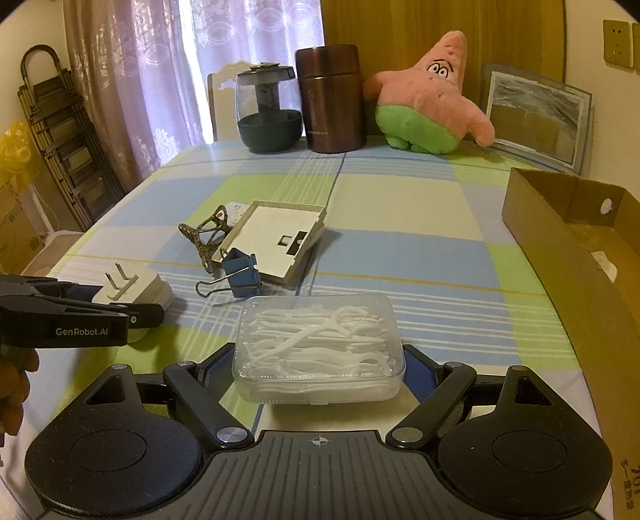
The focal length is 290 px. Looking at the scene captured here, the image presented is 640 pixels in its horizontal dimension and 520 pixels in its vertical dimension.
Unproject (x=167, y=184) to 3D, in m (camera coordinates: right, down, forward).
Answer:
(-0.266, -0.163, 0.462)

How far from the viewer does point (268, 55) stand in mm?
1116

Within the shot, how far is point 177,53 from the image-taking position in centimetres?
110.0

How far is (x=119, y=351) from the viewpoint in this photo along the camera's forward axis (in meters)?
0.206

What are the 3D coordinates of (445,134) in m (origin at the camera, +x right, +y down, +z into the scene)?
(0.198, -0.221, 0.401)

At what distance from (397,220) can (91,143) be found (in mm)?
2252

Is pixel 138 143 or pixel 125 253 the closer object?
pixel 125 253

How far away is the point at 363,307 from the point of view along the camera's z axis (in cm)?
14.5

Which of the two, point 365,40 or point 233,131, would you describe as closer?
point 365,40

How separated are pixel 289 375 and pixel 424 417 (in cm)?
6.7

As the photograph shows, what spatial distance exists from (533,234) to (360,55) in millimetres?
447

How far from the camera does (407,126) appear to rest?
41.6 cm

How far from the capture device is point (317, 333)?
13.6 centimetres

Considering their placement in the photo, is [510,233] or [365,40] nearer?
[510,233]

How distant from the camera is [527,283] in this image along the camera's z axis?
220mm

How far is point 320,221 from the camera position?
10.84 inches

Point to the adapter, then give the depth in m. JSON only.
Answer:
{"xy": [136, 288], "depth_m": 0.208}

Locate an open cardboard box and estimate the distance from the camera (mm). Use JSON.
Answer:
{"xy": [560, 240], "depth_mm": 178}

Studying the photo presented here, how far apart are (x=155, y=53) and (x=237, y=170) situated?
1.418 m
